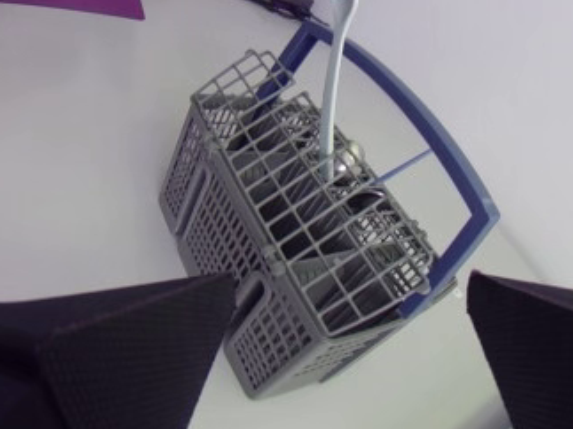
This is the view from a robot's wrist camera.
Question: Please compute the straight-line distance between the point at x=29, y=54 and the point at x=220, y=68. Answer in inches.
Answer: Around 12.3 inches

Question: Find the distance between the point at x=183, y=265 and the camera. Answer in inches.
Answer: Around 13.4 inches

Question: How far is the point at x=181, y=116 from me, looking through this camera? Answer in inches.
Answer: Around 19.2 inches

